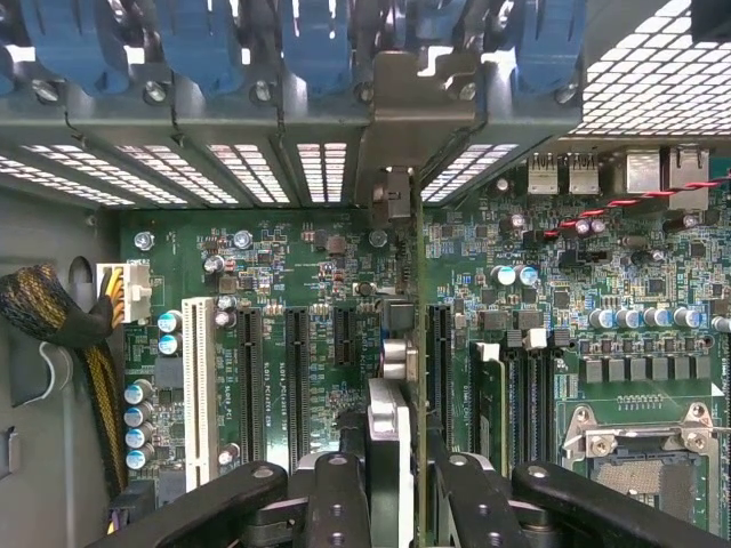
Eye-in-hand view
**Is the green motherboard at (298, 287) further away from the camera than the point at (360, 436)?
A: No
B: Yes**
B

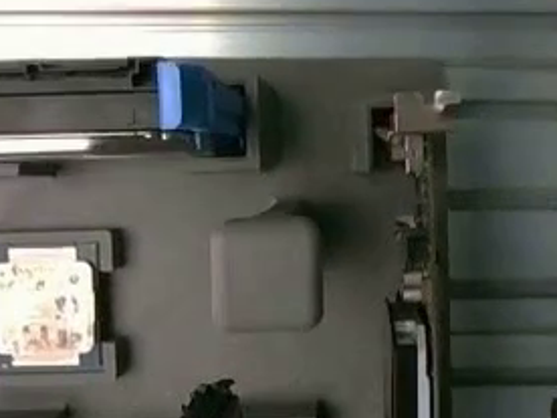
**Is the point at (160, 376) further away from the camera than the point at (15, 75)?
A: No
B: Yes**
B

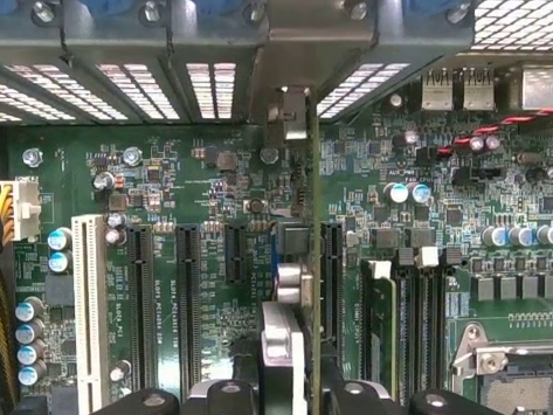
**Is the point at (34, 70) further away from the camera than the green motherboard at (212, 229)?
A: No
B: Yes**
A

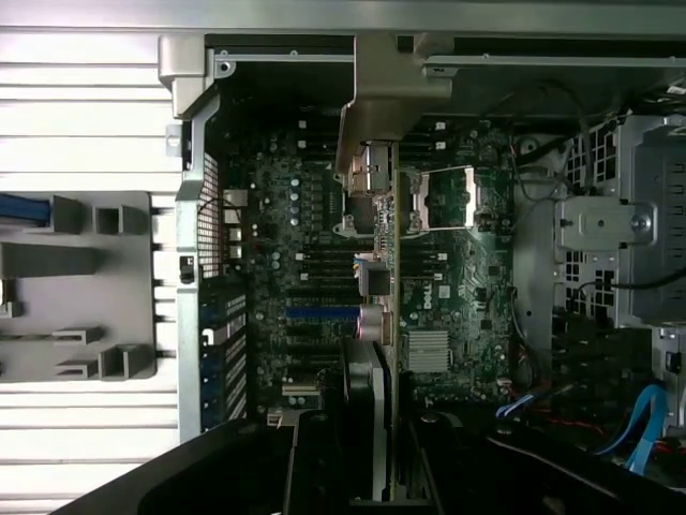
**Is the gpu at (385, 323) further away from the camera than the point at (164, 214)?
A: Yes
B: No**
B

